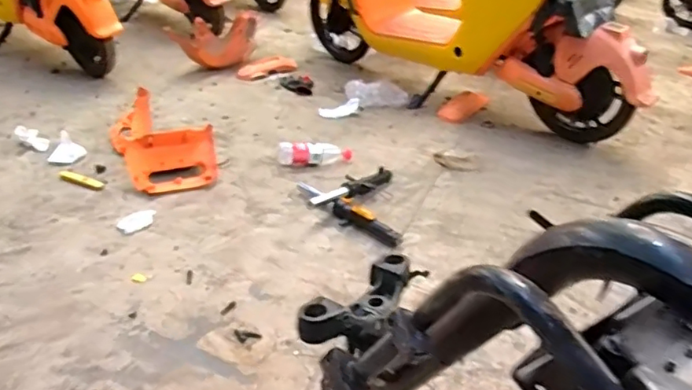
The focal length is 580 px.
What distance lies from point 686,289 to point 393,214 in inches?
47.06

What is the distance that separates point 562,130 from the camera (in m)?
2.03

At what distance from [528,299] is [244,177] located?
1379 millimetres

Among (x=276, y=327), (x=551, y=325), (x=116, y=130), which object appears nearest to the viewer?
(x=551, y=325)

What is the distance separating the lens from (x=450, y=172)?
1.76m

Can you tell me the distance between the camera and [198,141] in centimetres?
158.8

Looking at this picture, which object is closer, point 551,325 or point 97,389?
point 551,325

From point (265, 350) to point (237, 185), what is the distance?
0.61 m

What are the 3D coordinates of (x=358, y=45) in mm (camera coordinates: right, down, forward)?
(58, -661, 2585)

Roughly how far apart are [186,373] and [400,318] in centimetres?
71.3

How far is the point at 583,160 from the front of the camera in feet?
6.20

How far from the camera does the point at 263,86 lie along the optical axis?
7.543 ft

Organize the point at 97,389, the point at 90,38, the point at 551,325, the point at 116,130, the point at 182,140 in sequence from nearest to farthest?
the point at 551,325 < the point at 97,389 < the point at 182,140 < the point at 116,130 < the point at 90,38

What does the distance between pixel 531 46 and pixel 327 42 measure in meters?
1.00

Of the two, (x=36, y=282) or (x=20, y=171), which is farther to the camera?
(x=20, y=171)

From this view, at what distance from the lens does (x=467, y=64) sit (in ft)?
6.72

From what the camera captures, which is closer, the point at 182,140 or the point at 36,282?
the point at 36,282

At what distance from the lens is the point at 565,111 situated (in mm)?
1870

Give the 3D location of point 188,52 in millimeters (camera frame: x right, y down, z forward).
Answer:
(-618, -559, 2284)

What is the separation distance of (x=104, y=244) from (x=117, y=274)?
0.403ft

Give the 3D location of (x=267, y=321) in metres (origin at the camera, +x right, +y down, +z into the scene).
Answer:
(-0.152, 0.245, 1.132)

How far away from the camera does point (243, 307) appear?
116.6cm

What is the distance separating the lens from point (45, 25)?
211.9cm
